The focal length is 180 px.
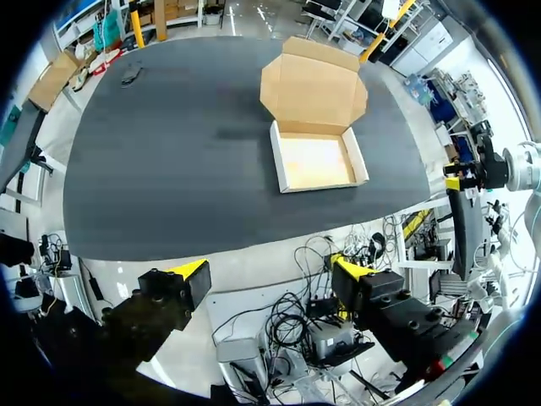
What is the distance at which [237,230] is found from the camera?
306 millimetres

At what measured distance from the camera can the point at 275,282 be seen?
1.004 metres

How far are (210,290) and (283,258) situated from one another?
486mm

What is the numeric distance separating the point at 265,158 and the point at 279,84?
0.150 m

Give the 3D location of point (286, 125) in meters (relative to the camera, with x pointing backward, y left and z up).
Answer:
(-0.353, -0.031, 0.153)

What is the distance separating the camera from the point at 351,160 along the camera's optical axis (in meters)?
0.390

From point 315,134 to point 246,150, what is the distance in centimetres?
16.9

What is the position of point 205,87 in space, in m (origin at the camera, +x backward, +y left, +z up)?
(-0.353, 0.161, 0.270)

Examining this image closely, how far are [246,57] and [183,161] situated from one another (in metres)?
0.381

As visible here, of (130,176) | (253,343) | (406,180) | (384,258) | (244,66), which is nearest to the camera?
(130,176)

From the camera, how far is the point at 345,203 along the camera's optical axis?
371 millimetres

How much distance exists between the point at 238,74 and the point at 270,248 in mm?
919

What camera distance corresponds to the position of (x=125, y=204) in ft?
0.851

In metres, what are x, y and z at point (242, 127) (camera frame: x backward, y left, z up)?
(-0.351, 0.063, 0.149)

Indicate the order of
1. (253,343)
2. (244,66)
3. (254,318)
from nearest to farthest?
(244,66) < (253,343) < (254,318)

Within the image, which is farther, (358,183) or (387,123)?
(387,123)

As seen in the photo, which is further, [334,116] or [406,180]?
[406,180]

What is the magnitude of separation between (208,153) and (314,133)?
0.240 m

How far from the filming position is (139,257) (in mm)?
249

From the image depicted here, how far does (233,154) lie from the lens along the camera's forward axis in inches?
13.11

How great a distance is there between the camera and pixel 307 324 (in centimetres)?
88.0

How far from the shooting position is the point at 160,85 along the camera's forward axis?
0.326m

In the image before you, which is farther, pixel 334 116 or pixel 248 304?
pixel 248 304
